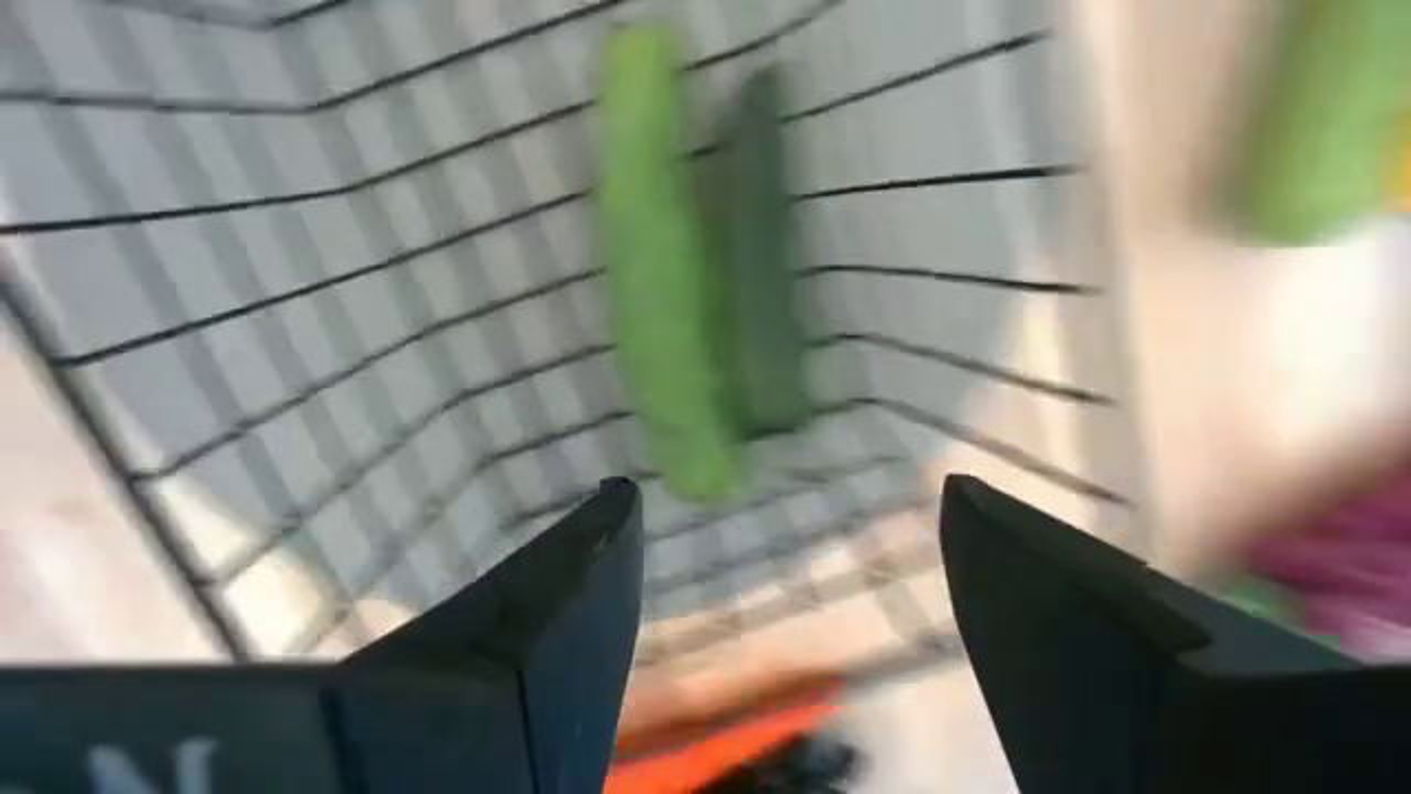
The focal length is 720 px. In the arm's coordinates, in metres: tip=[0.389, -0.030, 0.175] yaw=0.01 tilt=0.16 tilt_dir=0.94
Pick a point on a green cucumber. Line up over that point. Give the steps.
Green cucumber: pixel (662, 287)
Spot straight below the gripper: (699, 356)
Error right in the image ≈ -0.012 m
Error up in the image ≈ 0.023 m
Image right, in the arm's axes = (cos(yaw), sin(yaw)) = (cos(0.01), sin(0.01)) = (1.000, 0.010)
Image up, in the arm's axes = (-sin(yaw), cos(yaw)) = (-0.010, 1.000)
Move = error right × image right + error up × image up = -0.012 × (1.000, 0.010) + 0.023 × (-0.010, 1.000) = (-0.012, 0.023) m
Goal = tip + move = (0.389, -0.030) + (-0.012, 0.023) = (0.377, -0.007) m
Distance to move = √((-0.012)² + 0.023²) = 0.026 m
Lined up to begin with (within 0.02 m)? 0.026 ≥ 0.02, so no
